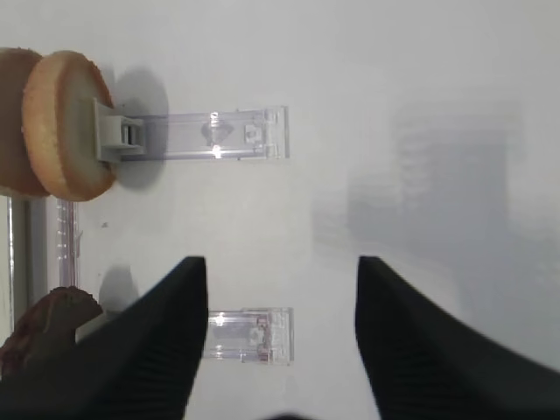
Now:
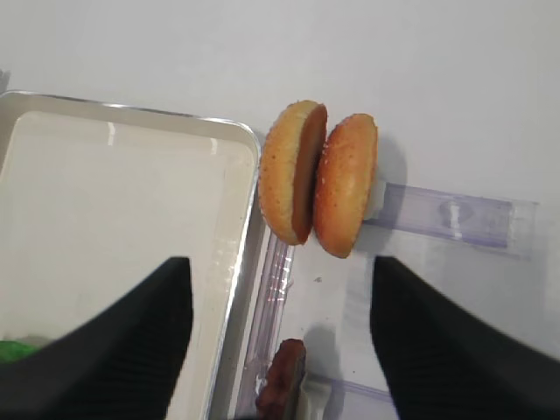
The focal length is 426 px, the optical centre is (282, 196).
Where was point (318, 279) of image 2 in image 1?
[105, 224]
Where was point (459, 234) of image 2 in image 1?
[223, 152]
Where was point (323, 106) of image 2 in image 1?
[21, 50]
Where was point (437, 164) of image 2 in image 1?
[192, 85]
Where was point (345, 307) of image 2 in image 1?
[135, 245]
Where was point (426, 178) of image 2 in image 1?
[185, 102]
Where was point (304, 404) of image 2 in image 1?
hidden
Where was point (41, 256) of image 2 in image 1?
out of view
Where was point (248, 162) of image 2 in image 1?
hidden
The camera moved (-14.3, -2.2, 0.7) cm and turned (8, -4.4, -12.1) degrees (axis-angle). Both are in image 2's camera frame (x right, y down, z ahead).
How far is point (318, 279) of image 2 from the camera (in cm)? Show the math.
In image 1: (105, 224)
Lens distortion: small
Without the rotation = (105, 224) rotated by (-8, 4.4, 12.1) degrees = (132, 248)
Shift in x = 132 − 318 = -186 px
Pixels from centre = 132 − 282 = -150 px
Depth = (focal length × move right − pixels from centre × move ahead) / shift = (426 × (-14.3) − (-150) × 0.7) / (-186) = (-6091.8 − (-105)) / (-186) = -5986.8 / (-186) = 32.2 cm
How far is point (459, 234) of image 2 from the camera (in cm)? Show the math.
In image 1: (223, 152)
Lens distortion: small
Without the rotation = (223, 152) rotated by (-8, 4.4, 12.1) degrees = (260, 204)
Shift in x = 260 − 459 = -199 px
Pixels from centre = 260 − 282 = -22 px
Depth = (focal length × move right − pixels from centre × move ahead) / shift = (426 × (-14.3) − (-22) × 0.7) / (-199) = (-6091.8 − (-15.4)) / (-199) = -6076.4 / (-199) = 30.5 cm
